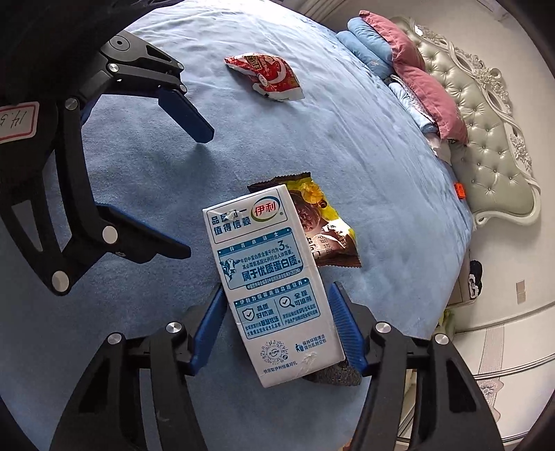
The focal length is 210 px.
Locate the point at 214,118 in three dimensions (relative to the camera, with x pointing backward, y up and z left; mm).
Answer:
(-177, 110, 59)

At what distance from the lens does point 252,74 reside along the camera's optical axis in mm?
215

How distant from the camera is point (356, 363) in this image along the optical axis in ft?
0.22

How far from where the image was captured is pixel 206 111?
0.572ft

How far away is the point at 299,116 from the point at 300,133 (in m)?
0.04

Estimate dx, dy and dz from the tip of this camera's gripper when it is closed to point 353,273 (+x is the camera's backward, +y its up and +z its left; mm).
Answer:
(-77, -5, -78)

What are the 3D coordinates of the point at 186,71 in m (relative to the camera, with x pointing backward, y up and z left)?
(-0.181, 0.191, 0.106)

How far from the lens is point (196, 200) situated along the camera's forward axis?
0.475 feet

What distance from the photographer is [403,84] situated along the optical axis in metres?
0.94

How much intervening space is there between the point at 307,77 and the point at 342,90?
0.12m

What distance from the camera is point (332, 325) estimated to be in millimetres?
104

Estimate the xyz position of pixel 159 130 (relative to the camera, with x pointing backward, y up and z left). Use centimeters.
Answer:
(-14.3, 8.5, 9.6)

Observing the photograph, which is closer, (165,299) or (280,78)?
(165,299)

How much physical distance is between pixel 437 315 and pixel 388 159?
0.33m

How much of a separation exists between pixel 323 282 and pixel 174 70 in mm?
212

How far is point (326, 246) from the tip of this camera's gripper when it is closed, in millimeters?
49

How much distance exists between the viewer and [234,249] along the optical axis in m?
0.11

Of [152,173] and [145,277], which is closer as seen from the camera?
[145,277]

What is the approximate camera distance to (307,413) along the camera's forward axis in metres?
0.13

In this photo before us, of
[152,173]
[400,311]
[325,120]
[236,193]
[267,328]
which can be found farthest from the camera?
[325,120]

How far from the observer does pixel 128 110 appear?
0.426ft

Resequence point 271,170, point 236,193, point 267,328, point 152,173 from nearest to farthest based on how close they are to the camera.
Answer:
point 267,328 < point 152,173 < point 236,193 < point 271,170

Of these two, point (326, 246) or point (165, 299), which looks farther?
point (326, 246)

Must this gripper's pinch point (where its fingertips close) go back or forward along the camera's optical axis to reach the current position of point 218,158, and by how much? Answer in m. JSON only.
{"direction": "forward", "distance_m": 0.035}

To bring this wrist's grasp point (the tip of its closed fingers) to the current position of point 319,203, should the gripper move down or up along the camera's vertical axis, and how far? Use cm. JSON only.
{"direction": "up", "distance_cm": 6.0}

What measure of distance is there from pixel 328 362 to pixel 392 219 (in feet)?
0.83

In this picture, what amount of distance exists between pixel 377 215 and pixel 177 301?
0.26 meters
